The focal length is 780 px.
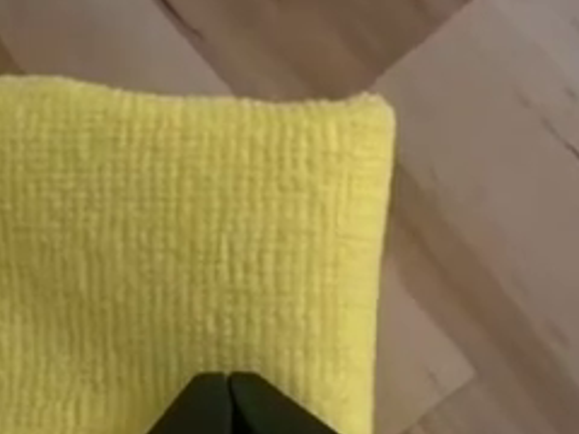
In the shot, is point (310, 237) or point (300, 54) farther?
point (300, 54)

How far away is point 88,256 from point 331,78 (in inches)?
2.20

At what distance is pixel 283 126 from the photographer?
119mm

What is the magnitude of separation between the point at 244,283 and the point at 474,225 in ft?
0.145

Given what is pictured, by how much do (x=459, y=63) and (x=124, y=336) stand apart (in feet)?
0.245

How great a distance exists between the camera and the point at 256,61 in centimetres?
14.7

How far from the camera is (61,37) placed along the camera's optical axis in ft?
0.495

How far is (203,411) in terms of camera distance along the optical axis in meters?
0.089

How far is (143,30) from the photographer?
0.150m

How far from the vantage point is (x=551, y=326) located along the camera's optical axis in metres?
0.135

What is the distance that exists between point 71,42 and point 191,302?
2.53 inches

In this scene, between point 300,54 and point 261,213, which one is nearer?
point 261,213

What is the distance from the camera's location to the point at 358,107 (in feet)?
0.400

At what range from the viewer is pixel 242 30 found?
0.149m

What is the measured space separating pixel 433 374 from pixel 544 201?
0.034 metres

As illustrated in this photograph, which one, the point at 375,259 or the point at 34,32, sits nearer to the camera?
the point at 375,259

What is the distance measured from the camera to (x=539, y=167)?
140 mm

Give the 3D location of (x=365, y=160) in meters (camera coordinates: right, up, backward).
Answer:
(0.011, 0.008, -0.120)

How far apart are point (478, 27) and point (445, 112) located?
0.053 feet

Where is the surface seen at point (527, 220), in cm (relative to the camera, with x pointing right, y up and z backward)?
(3.8, -0.1, -13.9)

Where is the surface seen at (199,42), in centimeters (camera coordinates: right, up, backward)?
(-1.7, 3.3, -14.9)
